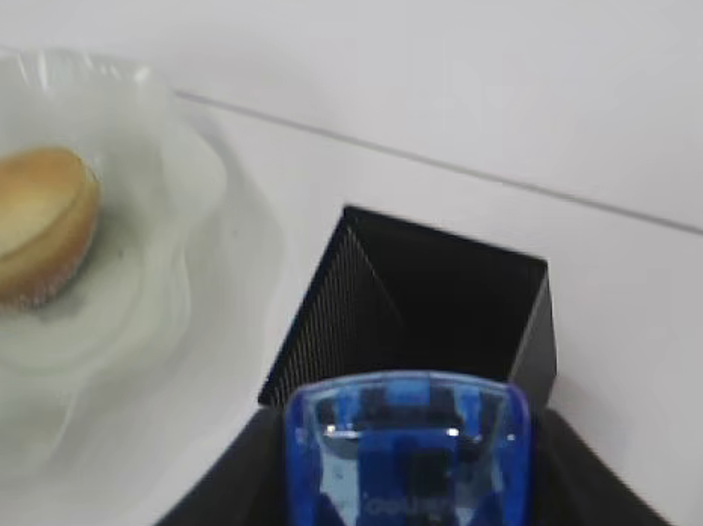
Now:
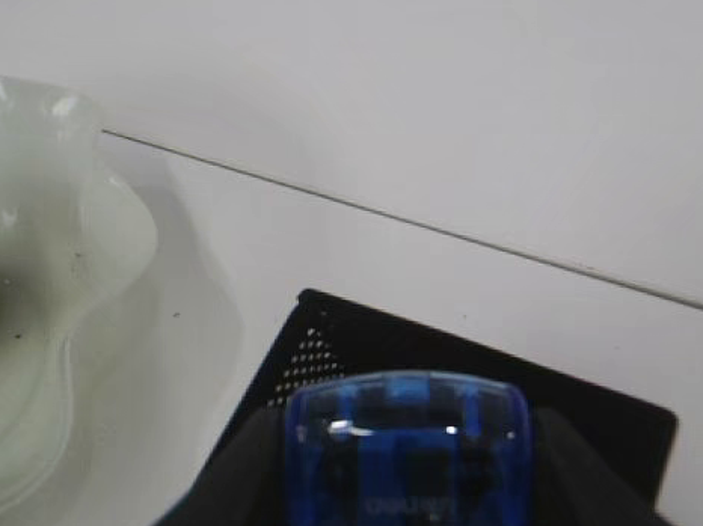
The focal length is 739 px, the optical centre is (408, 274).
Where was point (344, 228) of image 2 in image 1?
[356, 161]
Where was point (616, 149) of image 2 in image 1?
[557, 93]
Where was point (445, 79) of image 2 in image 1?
[428, 37]
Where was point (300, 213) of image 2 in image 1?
[322, 150]
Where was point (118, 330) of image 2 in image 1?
[194, 244]
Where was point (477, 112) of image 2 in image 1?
[453, 65]
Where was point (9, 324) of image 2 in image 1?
[111, 243]
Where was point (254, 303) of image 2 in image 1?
[293, 220]
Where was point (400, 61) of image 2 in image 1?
[391, 22]
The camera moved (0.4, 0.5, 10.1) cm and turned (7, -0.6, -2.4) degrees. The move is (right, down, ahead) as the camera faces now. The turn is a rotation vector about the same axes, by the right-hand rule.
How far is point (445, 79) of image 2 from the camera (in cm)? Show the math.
Same point in image 1: (428, 37)
Lens distortion: small
With the camera's turn undone = (428, 37) rotated by (-7, 0.6, 2.4) degrees = (443, 134)
Shift in y = 134 - 79 = 55 px
Pixels from centre = 134 - 274 = -140 px
Depth = (focal length · move down - pixels from centre · move ahead) / shift = (739 · 0.5 - (-140) · 10.1) / 55 = (369.5 - (-1414)) / 55 = 1783.5 / 55 = 32.4 cm
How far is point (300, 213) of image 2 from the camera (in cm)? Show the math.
Same point in image 1: (322, 150)
Lens distortion: small
With the camera's turn undone = (322, 150) rotated by (-7, 0.6, 2.4) degrees = (334, 238)
Shift in x = 334 - 300 = 34 px
Pixels from centre = 334 - 408 = -74 px
Depth = (focal length · move right - pixels from centre · move ahead) / shift = (739 · 0.4 - (-74) · 10.1) / 34 = (295.6 - (-747.4)) / 34 = 1043 / 34 = 30.7 cm
